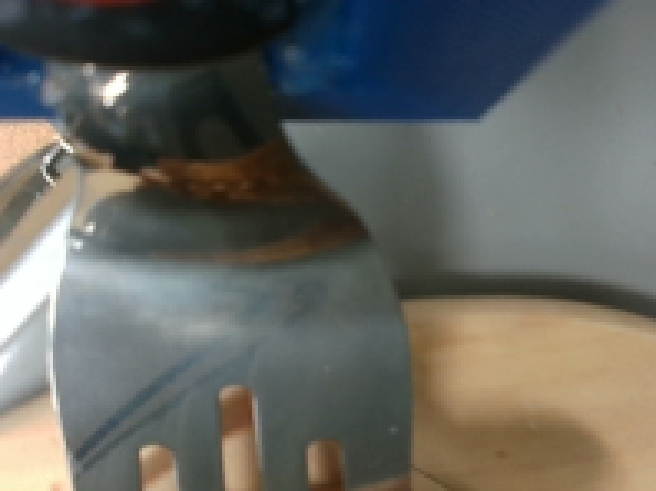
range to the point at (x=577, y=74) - 4.5in
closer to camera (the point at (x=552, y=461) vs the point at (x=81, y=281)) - the point at (x=81, y=281)
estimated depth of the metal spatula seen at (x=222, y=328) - 3.2in
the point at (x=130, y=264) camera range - 3.1in
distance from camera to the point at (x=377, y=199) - 4.7in
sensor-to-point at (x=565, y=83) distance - 4.5in
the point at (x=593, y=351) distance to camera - 4.4in
